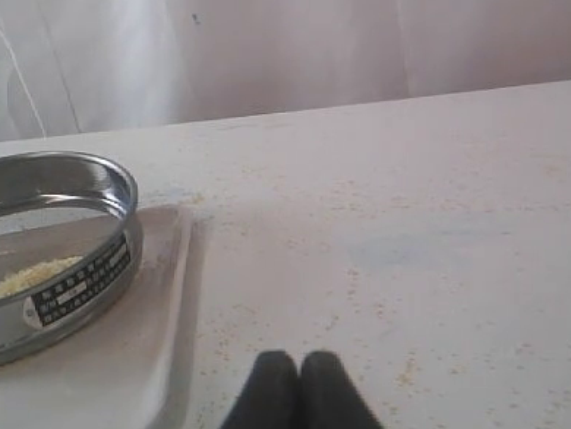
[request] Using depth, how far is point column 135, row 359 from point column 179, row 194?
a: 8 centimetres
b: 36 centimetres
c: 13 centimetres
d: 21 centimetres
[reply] d: 21 centimetres
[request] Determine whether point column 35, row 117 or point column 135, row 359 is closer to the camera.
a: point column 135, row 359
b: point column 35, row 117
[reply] a: point column 135, row 359
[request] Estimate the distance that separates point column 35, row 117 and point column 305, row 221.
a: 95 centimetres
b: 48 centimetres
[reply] b: 48 centimetres
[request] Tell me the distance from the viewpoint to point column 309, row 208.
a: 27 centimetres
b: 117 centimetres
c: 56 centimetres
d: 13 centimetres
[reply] c: 56 centimetres
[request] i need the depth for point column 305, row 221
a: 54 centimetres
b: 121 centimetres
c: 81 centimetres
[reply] a: 54 centimetres
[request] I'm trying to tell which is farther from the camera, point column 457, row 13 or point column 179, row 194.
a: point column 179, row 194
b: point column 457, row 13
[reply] b: point column 457, row 13
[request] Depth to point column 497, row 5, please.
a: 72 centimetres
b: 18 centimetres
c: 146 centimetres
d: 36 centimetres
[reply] a: 72 centimetres
